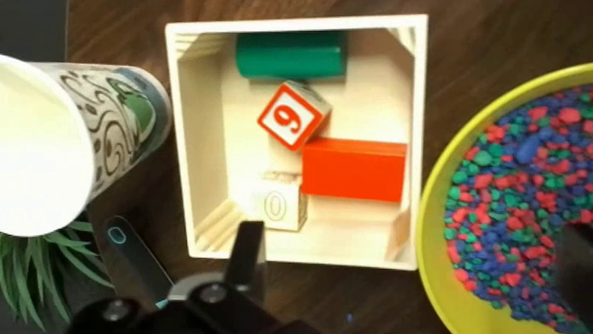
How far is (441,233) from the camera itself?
29.9 centimetres

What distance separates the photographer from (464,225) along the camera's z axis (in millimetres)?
300

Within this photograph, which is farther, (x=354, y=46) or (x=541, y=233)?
(x=354, y=46)

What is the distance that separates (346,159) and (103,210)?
19.3cm

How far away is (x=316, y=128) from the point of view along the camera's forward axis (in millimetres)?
314

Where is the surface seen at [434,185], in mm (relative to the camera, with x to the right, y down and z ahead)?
(69, 9, 269)

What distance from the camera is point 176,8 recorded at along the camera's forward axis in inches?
13.50

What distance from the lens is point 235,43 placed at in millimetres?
305

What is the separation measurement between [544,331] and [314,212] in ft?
0.501

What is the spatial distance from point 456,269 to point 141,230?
22.2 centimetres

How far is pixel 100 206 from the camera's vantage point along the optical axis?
1.296 feet

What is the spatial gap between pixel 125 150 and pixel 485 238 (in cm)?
20.5

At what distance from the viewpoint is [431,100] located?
12.67 inches

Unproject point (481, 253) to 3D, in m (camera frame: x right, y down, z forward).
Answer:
(0.105, 0.049, 0.304)

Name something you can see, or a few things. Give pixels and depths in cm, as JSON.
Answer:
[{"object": "wooden box", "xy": [296, 26], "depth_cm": 27.4}, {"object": "paper cup", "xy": [121, 110], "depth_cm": 29.3}]

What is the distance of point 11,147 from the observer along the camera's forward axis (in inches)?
10.52

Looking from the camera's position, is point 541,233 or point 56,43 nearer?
point 541,233

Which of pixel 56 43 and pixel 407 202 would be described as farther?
pixel 56 43
